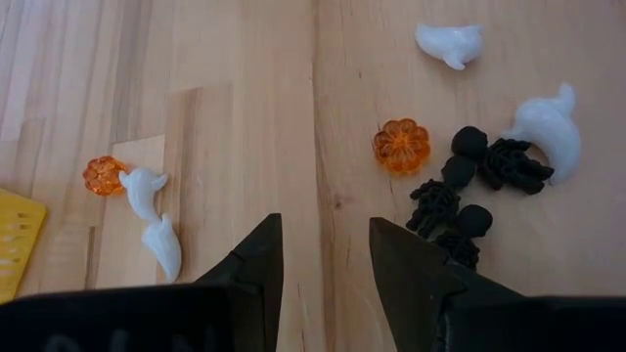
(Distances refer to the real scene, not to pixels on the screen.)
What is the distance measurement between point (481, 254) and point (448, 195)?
0.086 ft

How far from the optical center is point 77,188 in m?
0.200

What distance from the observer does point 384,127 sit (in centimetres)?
13.5

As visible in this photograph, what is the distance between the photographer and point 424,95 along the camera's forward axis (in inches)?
5.51

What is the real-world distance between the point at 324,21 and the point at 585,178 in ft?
0.442

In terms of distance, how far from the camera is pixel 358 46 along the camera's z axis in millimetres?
155

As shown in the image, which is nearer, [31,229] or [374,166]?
[374,166]

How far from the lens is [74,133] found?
21.2 centimetres

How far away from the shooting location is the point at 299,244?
0.145 m

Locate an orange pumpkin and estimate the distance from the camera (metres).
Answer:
[401, 146], 0.130 metres

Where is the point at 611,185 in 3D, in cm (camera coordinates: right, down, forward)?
(10.6, 0.2, 11.2)

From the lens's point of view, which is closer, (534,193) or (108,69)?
(534,193)

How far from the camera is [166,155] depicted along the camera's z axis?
181 mm

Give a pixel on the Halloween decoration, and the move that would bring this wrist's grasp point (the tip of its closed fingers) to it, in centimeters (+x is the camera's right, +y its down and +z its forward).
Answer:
[460, 176], offset (4.5, -2.0, 1.0)

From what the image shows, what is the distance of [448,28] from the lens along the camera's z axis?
132mm

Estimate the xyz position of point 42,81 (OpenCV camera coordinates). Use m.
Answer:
(-0.205, -0.073, 0.236)

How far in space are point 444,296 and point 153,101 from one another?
0.639 ft
